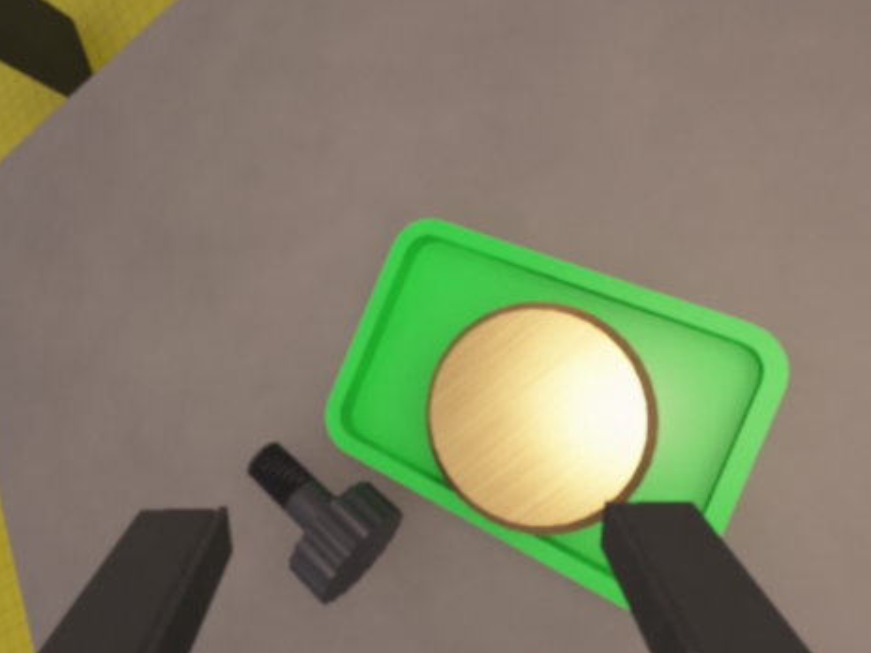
Please say distance from gripper finger tip until the point at (293,635). Reply in plain English.
The point at (293,635) is located 0.218 meters from the end effector's fingertips.
Please say distance from gripper finger tip until the can. Reply in plain English.
The can is located 0.121 meters from the end effector's fingertips.
Please say distance from gripper finger tip until the bolt. Reply in plain English.
The bolt is located 0.139 meters from the end effector's fingertips.
Please say distance from gripper finger tip until the point at (714,443). Reply in plain English.
The point at (714,443) is located 0.166 meters from the end effector's fingertips.
Please say distance from gripper finger tip until the tray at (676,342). Reply in plain English.
The tray is located 0.169 meters from the end effector's fingertips.
Please say distance from gripper finger tip until the point at (106,160). Reply in plain English.
The point at (106,160) is located 0.362 meters from the end effector's fingertips.
